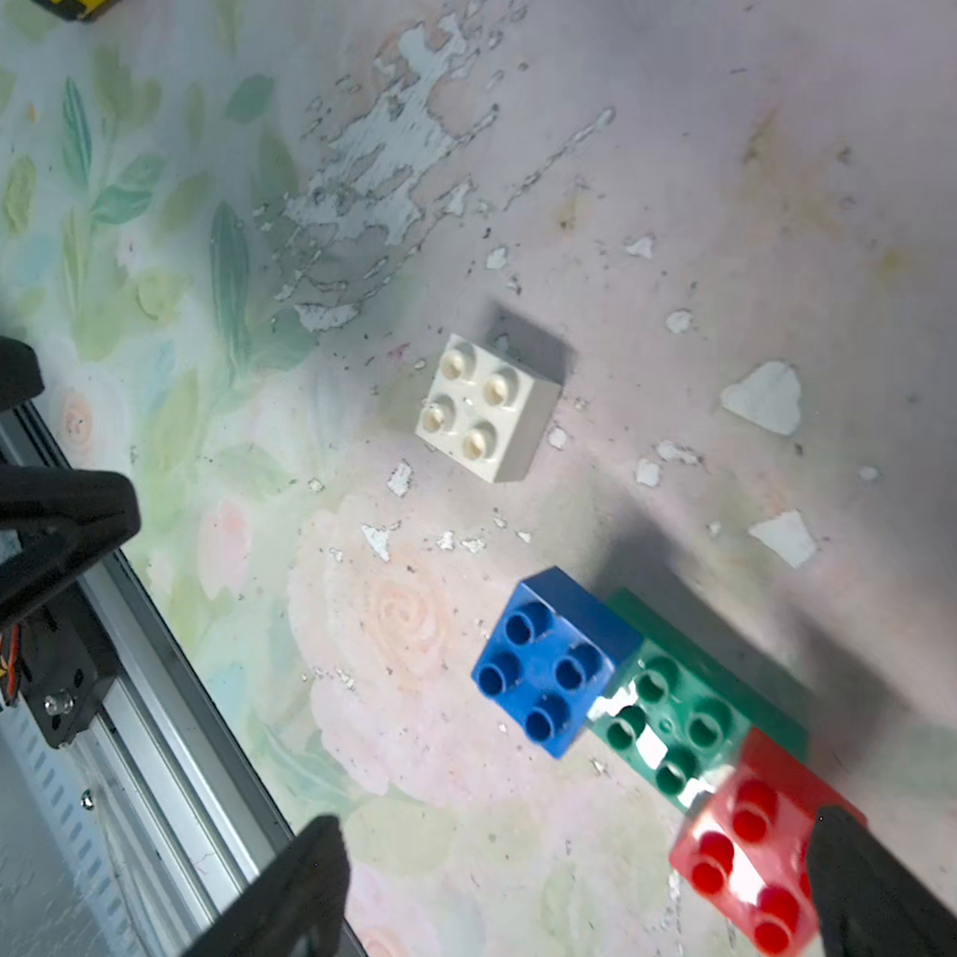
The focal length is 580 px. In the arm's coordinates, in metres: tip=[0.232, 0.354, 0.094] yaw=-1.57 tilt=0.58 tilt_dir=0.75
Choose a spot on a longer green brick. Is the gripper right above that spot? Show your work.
Longer green brick: at (683, 720)
Spot straight below the gripper: (655, 701)
Gap right in the image ≈ 0.007 m
Gap up in the image ≈ -0.004 m
Image right, in the arm's axes = (cos(yaw), sin(yaw)) = (cos(-1.57), sin(-1.57)) = (0.001, -1.000)
Image up, in the arm's axes = (-sin(yaw), cos(yaw)) = (1.000, 0.001)
Move = gap right × image right + gap up × image up = 0.007 × (0.001, -1.000) + (-0.004) × (1.000, 0.001) = (-0.004, -0.007) m
New position = tip + move = (0.232, 0.354) + (-0.004, -0.007) = (0.228, 0.347) m
Distance to move = √((-0.004)² + (-0.007)²) = 0.008 m
Lined up (within 0.02 m)? 0.008 < 0.02, so yes
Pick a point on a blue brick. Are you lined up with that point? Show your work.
Blue brick: at (548, 659)
Spot straight below the gripper: (655, 701)
Gap right in the image ≈ -0.024 m
Gap up in the image ≈ 0.011 m
Image right, in the arm's axes = (cos(yaw), sin(yaw)) = (cos(-1.57), sin(-1.57)) = (0.001, -1.000)
Image up, in the arm's axes = (-sin(yaw), cos(yaw)) = (1.000, 0.001)
Move = gap right × image right + gap up × image up = -0.024 × (0.001, -1.000) + 0.011 × (1.000, 0.001) = (0.011, 0.024) m
New position = tip + move = (0.232, 0.354) + (0.011, 0.024) = (0.243, 0.378) m
Distance to move = √(0.011² + 0.024²) = 0.026 m
Lined up (within 0.02 m)? 0.026 ≥ 0.02, so no
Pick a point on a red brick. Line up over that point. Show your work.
Red brick: at (748, 863)
Spot straight below the gripper: (655, 701)
Gap right in the image ≈ 0.024 m
Gap up in the image ≈ -0.025 m
Image right, in the arm's axes = (cos(yaw), sin(yaw)) = (cos(-1.57), sin(-1.57)) = (0.001, -1.000)
Image up, in the arm's axes = (-sin(yaw), cos(yaw)) = (1.000, 0.001)
Move = gap right × image right + gap up × image up = 0.024 × (0.001, -1.000) + (-0.025) × (1.000, 0.001) = (-0.025, -0.024) m
New position = tip + move = (0.232, 0.354) + (-0.025, -0.024) = (0.207, 0.330) m
Distance to move = √((-0.025)² + (-0.024)²) = 0.035 m
Lined up before the move (within 0.02 m)? 0.035 ≥ 0.02, so no
